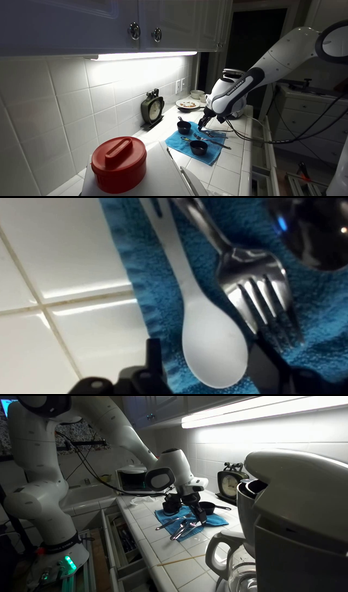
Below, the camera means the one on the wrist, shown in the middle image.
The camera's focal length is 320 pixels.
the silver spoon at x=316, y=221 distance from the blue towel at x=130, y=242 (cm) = 7.4
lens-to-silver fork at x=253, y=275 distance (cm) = 14.5
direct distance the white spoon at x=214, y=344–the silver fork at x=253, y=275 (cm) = 4.2
